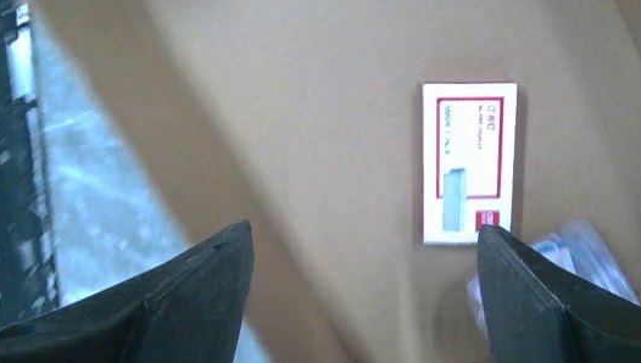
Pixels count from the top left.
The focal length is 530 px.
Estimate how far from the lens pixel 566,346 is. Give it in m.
0.074 m.

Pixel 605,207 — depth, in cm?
22.1 cm.

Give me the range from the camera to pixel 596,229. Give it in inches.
8.8 in.

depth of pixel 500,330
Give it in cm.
11.7 cm.

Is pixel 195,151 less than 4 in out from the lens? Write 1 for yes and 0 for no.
0

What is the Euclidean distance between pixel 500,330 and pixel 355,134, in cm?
13.2 cm.

